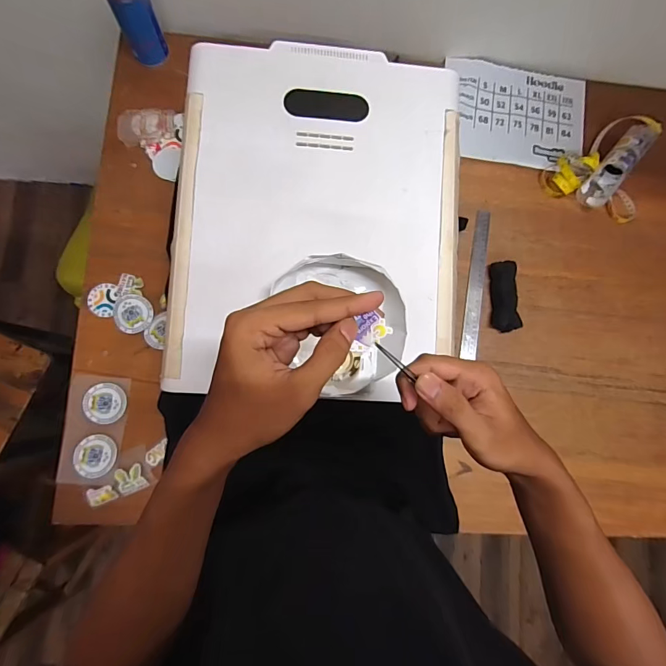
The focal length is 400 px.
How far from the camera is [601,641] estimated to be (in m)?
0.334

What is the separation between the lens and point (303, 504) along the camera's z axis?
713 mm

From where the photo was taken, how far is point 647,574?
1.495 metres

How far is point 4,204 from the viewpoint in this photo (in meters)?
1.524

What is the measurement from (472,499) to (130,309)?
0.681 metres

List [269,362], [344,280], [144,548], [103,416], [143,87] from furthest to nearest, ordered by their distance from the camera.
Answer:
1. [143,87]
2. [103,416]
3. [344,280]
4. [144,548]
5. [269,362]

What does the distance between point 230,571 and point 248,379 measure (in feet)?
1.850

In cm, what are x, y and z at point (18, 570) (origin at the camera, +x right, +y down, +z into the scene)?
(-69.2, 52.3, 87.1)

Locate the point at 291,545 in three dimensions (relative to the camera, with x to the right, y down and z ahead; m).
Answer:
(-0.073, 0.374, 0.696)

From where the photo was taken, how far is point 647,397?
0.758m

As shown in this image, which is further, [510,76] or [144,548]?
[510,76]

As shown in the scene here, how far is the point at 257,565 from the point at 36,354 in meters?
0.707

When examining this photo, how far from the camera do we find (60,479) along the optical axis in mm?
645

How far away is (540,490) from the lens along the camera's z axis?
319 mm

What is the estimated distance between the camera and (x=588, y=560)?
1.072ft

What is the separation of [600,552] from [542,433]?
43.6 centimetres

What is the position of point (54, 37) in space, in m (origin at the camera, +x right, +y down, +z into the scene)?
(-1.007, -1.067, 1.427)

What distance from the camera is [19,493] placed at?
1.284 meters

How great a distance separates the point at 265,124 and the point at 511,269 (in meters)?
0.495

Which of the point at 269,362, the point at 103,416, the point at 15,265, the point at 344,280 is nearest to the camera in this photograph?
the point at 269,362

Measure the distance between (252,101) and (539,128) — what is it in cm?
58.5

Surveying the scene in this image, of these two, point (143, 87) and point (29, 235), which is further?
point (29, 235)

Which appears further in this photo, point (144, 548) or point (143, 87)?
point (143, 87)
